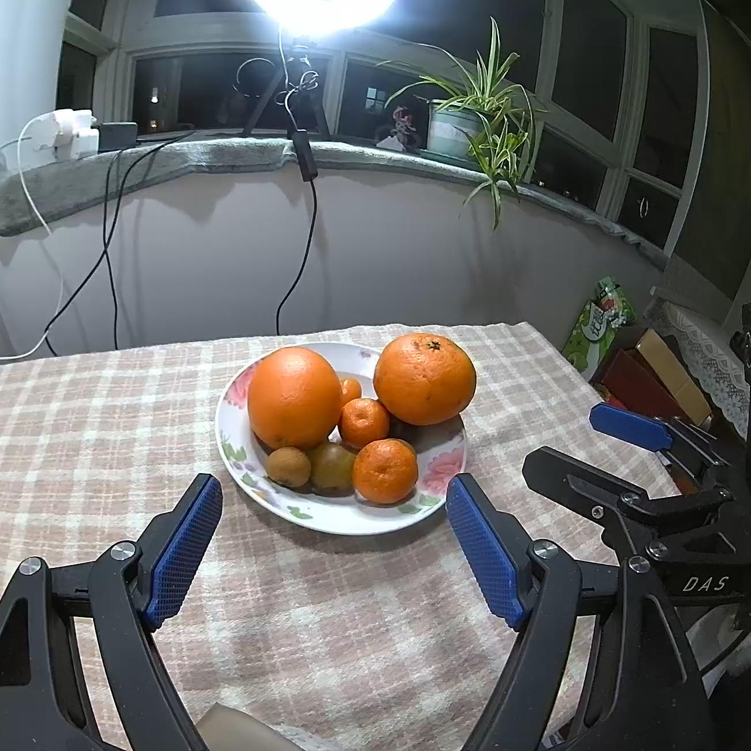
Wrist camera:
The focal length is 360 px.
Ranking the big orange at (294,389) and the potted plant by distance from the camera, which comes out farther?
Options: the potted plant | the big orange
the potted plant
